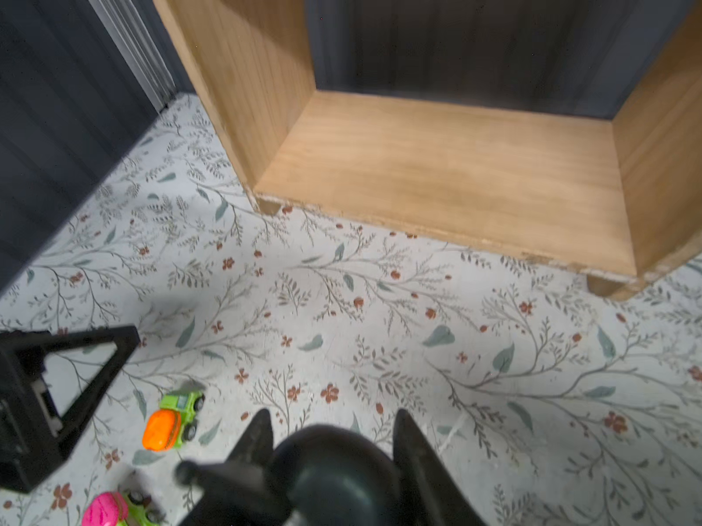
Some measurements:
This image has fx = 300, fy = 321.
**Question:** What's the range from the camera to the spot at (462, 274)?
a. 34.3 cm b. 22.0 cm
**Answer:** a. 34.3 cm

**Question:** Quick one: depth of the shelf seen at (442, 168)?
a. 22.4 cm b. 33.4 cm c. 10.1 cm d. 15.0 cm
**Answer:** b. 33.4 cm

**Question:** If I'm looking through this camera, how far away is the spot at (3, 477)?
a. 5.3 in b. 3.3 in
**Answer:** a. 5.3 in

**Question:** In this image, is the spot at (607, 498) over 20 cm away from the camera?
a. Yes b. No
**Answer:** a. Yes

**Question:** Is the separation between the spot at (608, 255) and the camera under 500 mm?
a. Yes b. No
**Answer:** a. Yes

